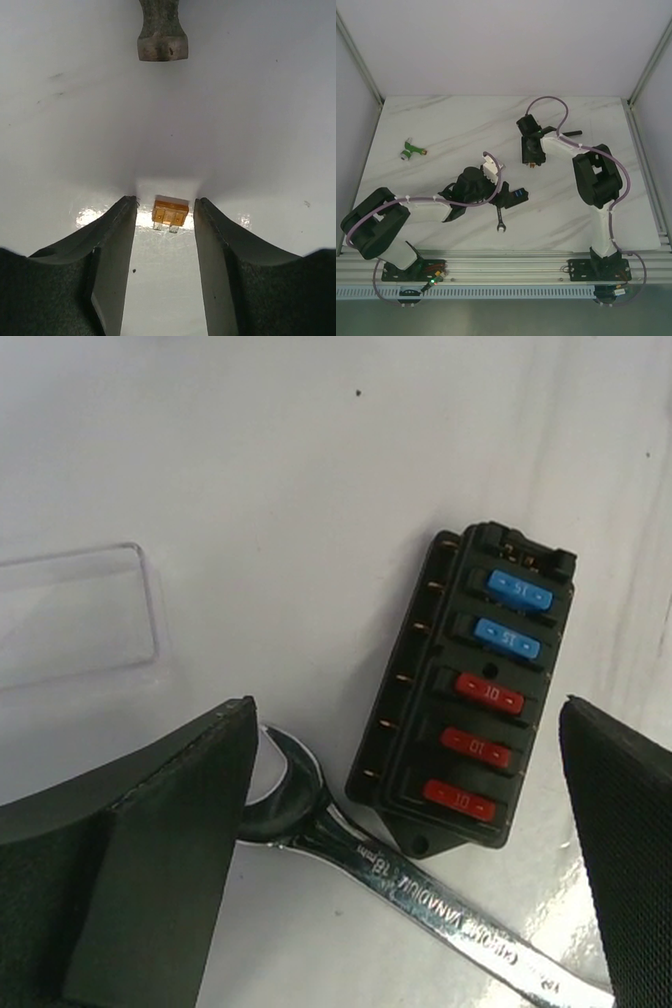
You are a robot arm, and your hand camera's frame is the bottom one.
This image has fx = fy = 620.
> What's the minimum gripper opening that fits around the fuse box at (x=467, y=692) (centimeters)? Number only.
5.0
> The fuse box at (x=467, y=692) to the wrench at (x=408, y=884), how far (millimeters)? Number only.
64
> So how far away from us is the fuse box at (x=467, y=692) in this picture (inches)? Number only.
6.7
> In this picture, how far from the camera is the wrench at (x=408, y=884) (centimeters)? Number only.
18.6
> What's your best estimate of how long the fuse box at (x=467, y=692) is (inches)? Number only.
4.1
